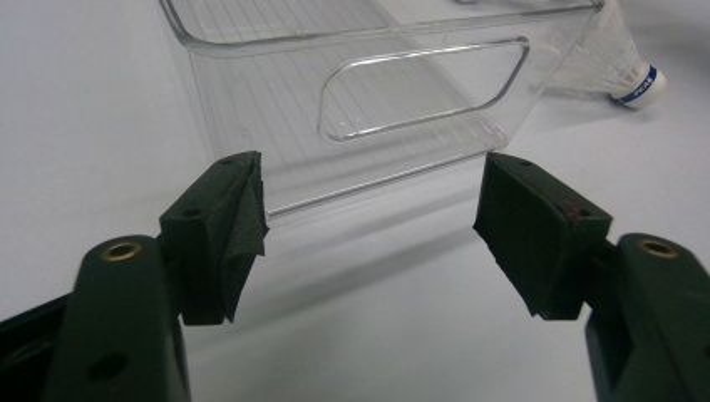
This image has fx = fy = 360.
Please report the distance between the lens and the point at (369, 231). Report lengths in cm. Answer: The depth is 15.8 cm.
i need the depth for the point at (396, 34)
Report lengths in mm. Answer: Approximately 105 mm.
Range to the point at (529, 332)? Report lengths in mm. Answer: 142 mm or so.
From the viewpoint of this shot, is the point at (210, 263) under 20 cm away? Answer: Yes.
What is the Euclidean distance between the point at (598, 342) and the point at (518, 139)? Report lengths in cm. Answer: It comes to 16.1 cm.
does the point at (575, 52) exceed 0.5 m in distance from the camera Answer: No.
